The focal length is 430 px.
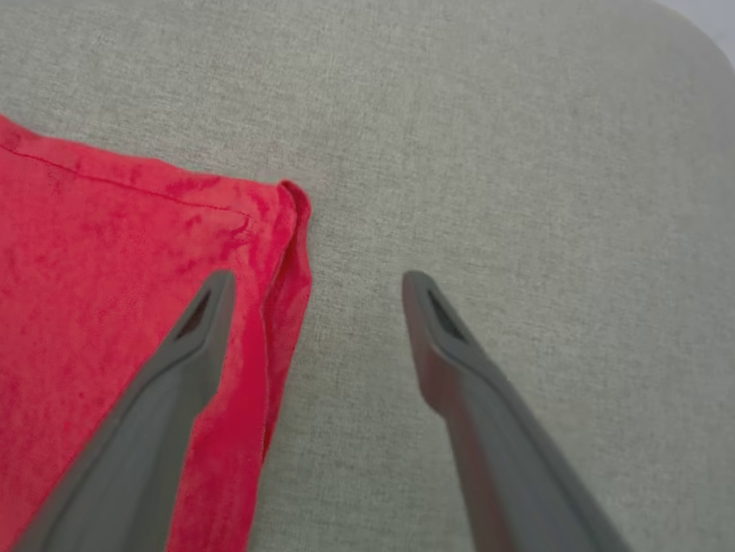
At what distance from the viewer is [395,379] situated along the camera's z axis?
17.8 cm

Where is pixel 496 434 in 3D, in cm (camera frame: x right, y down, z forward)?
(2.1, 2.6, 7.3)

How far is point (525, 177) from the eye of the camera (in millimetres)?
223

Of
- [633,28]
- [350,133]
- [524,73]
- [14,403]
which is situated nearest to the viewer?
[14,403]

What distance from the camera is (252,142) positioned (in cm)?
18.6

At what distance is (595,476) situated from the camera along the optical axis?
0.638 feet

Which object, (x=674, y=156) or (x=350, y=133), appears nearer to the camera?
(x=350, y=133)

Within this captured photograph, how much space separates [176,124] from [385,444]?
0.163m

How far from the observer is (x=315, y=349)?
0.563ft

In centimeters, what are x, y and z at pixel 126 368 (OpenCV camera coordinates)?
(-8.9, 3.5, 14.8)

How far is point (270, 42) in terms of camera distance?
0.204m

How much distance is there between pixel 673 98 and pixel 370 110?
20.3cm

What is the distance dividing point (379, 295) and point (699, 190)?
0.674 feet

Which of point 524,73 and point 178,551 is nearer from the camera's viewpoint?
point 178,551

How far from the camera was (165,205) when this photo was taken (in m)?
0.163

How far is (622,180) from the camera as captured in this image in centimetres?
24.1

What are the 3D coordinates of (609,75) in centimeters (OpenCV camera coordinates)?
(14.5, -12.0, 26.6)

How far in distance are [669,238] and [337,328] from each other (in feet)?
0.615

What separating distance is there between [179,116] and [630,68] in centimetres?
27.1

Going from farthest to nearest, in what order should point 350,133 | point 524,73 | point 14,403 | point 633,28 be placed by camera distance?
point 633,28
point 524,73
point 350,133
point 14,403

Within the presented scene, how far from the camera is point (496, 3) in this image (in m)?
0.261

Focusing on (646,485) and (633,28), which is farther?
(633,28)

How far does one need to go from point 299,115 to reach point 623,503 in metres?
0.224
